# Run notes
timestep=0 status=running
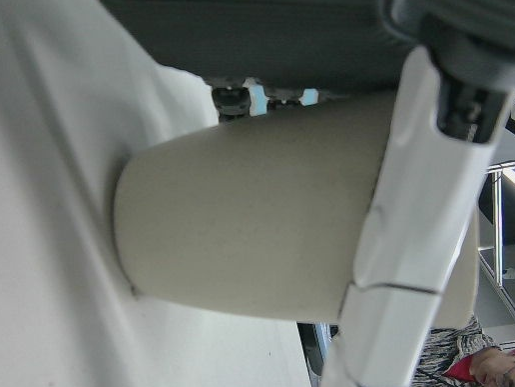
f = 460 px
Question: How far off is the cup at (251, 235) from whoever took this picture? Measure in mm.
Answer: Looks like 118 mm.

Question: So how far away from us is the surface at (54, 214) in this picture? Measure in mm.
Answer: The depth is 125 mm.

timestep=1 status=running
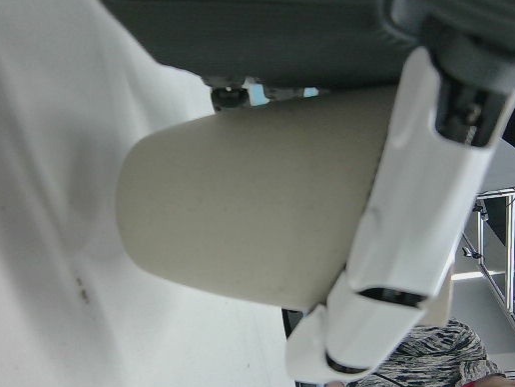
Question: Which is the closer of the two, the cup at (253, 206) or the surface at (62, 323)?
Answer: The cup at (253, 206), I think.

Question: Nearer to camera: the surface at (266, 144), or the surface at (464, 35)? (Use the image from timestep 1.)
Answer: The surface at (464, 35) is nearer the lens.

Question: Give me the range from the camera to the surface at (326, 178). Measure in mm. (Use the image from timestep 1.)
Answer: It's 107 mm away.

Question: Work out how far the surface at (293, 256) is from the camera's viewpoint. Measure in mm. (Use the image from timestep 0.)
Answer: That's 114 mm.

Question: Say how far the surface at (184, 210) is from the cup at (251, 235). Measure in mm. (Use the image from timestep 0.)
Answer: They're about 22 mm apart.

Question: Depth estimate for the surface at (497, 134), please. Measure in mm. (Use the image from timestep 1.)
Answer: Around 72 mm.

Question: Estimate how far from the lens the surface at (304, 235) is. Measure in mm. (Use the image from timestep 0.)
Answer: I'd estimate 112 mm.

